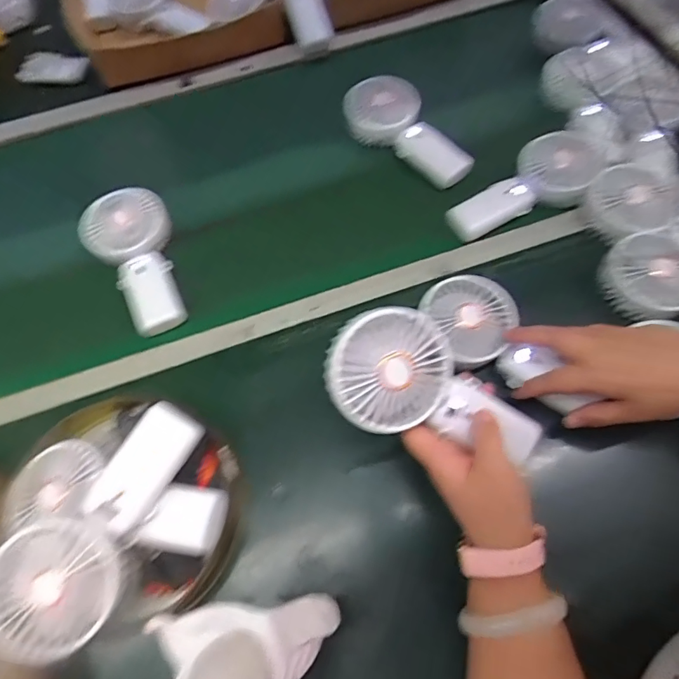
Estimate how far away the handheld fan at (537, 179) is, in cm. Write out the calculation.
Endpoints: (465, 242), (589, 137)
True span ≈ 18.6 cm
Span in pixels = sqrt((589 - 465)^2 + (242 - 137)^2) = 162 px
Focal length ≈ 480 px
Depth = focal length * true span / span in pixels = 480 * 18.6 / 162 = 55.1 cm
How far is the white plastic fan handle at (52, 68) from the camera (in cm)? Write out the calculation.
Endpoints: (19, 67), (88, 69)
True span ≈ 10.6 cm
Span in pixels = sqrt((88 - 19)^2 + (69 - 67)^2) = 69 px
Depth = focal length * true span / span in pixels = 480 * 10.6 / 69 = 73.7 cm
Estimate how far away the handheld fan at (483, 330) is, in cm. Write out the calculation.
Endpoints: (447, 278), (564, 416)
True span ≈ 17.0 cm
Span in pixels = sqrt((564 - 447)^2 + (416 - 278)^2) = 181 px
Depth = focal length * true span / span in pixels = 480 * 17.0 / 181 = 45.1 cm
